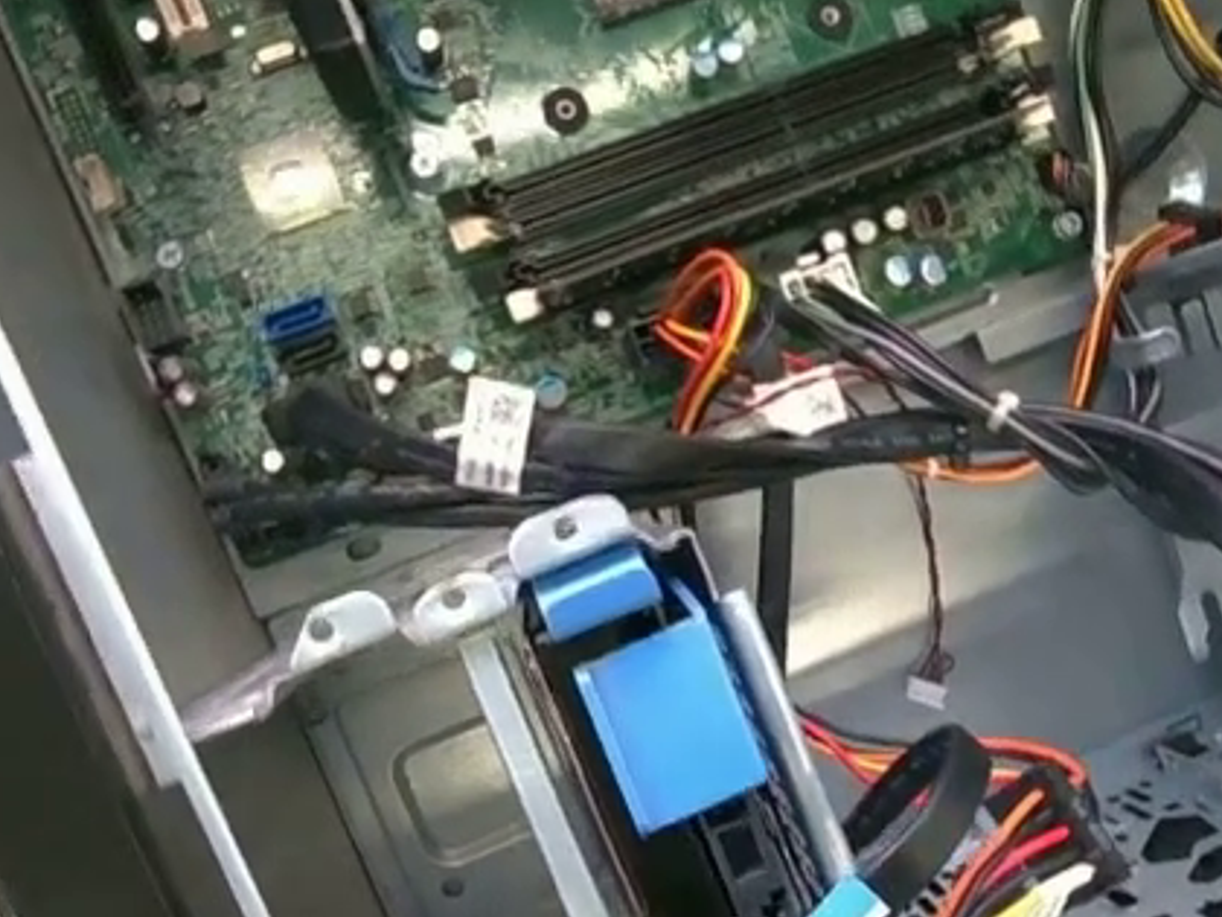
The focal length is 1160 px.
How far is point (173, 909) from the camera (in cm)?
14.3
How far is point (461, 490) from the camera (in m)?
0.23
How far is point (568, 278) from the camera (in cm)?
26.5
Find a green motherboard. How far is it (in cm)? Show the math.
Location: (589, 91)
Opposite edges: (68, 168), (1033, 37)
Size in the image = √((1033 - 68)² + (168 - 37)²) = 974 px
Physical size ≈ 24.0 cm
Depth = focal length · physical size / size in the image = 1160 · 24.0 / 974 = 28.6 cm
